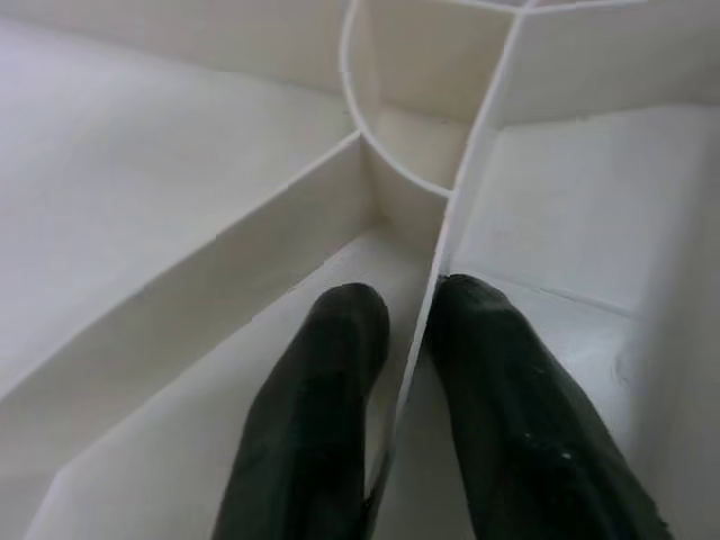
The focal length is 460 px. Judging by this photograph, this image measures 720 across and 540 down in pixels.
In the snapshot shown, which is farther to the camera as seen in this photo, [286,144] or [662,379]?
[286,144]

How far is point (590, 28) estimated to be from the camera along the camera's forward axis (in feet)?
0.31

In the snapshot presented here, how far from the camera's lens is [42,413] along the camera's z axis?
0.312 ft

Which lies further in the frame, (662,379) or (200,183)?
(200,183)

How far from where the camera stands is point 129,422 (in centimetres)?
10.8

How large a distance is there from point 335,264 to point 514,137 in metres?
0.06

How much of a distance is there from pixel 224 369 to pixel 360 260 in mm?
42

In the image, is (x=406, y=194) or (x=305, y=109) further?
(x=305, y=109)

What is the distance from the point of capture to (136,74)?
5.96 inches

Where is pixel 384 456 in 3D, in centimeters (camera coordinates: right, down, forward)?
(0.3, 3.2, 7.9)

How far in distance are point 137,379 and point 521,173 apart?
0.10 metres

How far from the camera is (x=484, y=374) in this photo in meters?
0.07

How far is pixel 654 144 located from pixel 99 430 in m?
0.15

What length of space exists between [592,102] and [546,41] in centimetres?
2.7

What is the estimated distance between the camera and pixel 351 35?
97 millimetres

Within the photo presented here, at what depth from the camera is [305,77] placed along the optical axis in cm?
12.5

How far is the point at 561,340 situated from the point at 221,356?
0.08m

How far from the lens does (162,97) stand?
0.483 ft

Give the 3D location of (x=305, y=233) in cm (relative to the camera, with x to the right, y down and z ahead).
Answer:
(-1.3, -0.8, 10.4)

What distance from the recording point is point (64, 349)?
3.59 inches

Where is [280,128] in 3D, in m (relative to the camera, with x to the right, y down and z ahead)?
(-0.024, -0.041, 0.134)
